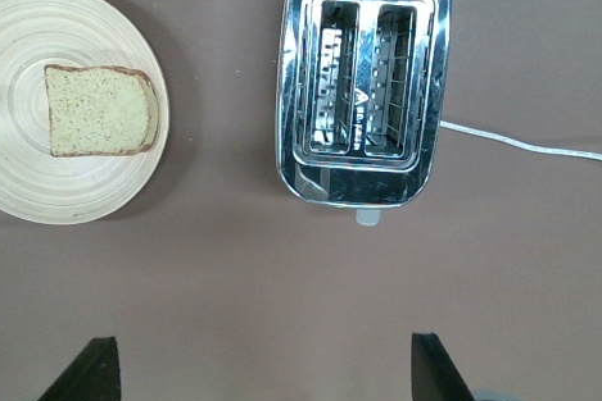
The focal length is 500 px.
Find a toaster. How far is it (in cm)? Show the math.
Location: (366, 72)
Edge pixels: (279, 65), (444, 81)
Size in the image = √((444 - 279)² + (81 - 65)²) = 166 px
True size ≈ 15.5 cm
Depth = focal length · true size / size in the image = 500 · 15.5 / 166 = 46.7 cm
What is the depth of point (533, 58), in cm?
63.1
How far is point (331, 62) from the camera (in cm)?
54.6
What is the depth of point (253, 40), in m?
0.633
